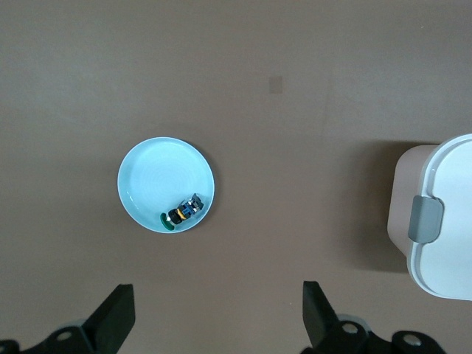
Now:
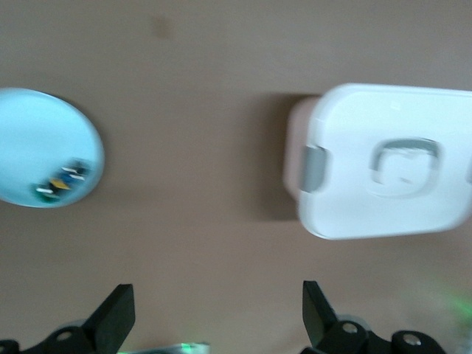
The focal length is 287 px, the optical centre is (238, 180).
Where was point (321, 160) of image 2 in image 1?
[436, 210]
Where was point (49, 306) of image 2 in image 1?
[157, 321]
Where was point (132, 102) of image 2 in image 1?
[246, 148]
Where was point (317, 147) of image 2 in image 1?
[431, 196]
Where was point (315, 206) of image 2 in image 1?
[427, 258]
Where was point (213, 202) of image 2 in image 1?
[311, 243]
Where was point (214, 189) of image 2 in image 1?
[313, 231]
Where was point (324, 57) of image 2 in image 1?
[436, 105]
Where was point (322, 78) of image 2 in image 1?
[433, 126]
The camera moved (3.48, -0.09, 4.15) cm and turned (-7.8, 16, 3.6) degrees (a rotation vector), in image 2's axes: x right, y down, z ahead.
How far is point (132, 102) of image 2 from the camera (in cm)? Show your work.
In image 1: (246, 148)
Lens distortion: small
Corrected for the turn = (246, 148) rotated by (7.8, -16, -3.6) degrees = (160, 108)
Disparity in x = 160 − 132 = 28 px
Pixels from centre = 160 − 238 = -78 px
Depth = (focal length × move right − pixels from centre × move ahead) / disparity = (287 × 3.48 − (-78) × 4.15) / 28 = (998.76 − (-323.7)) / 28 = 1322.46 / 28 = 47.2 cm
